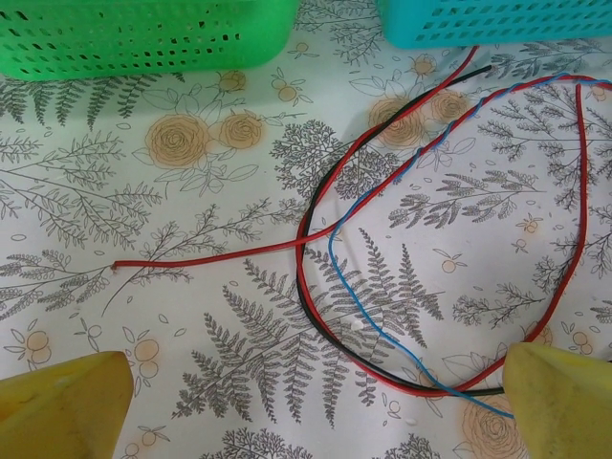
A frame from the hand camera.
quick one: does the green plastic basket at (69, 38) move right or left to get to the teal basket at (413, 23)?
right
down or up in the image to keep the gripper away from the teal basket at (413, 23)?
down
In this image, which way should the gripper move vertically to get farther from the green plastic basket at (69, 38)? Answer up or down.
down
